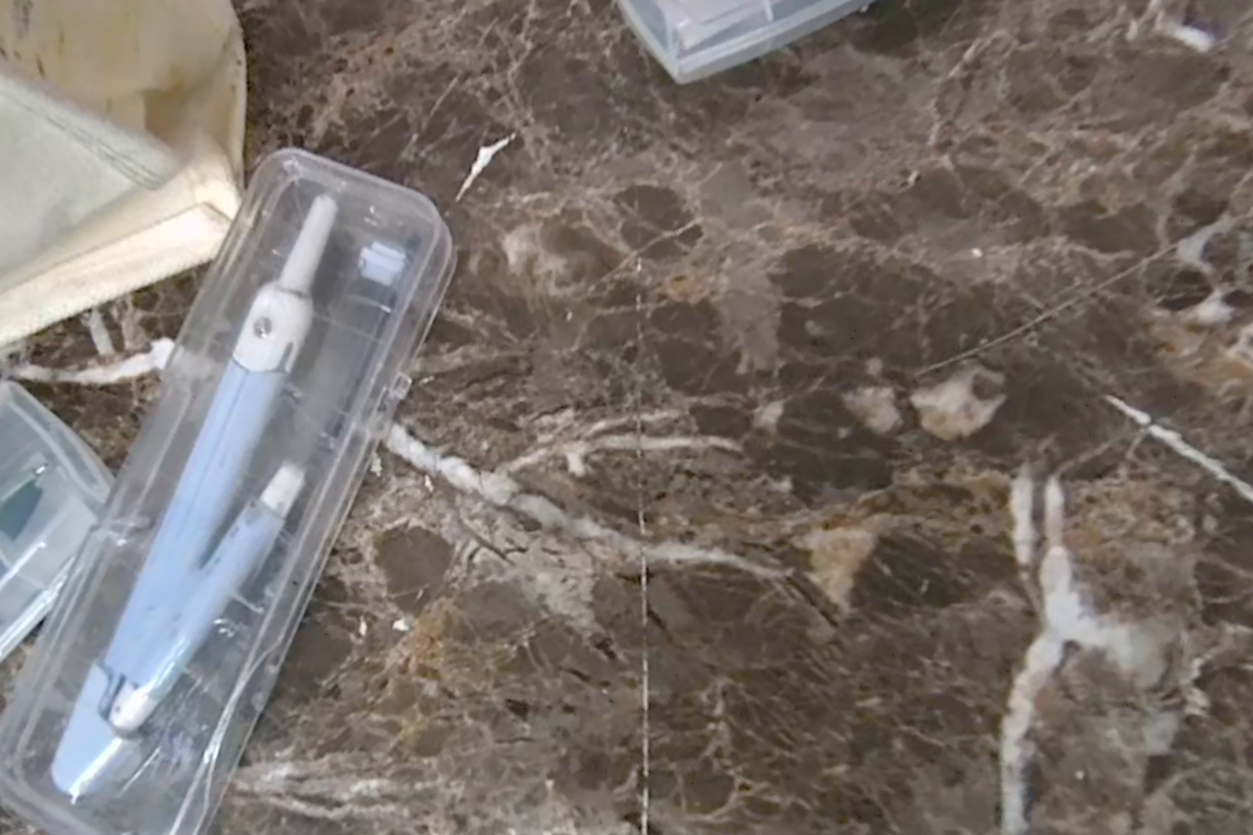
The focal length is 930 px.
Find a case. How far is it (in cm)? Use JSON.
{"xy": [178, 615], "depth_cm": 18.6}
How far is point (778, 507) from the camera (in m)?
0.180
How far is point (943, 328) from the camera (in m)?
0.180
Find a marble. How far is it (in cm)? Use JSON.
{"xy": [1022, 374], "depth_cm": 17.6}
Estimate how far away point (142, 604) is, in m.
0.188
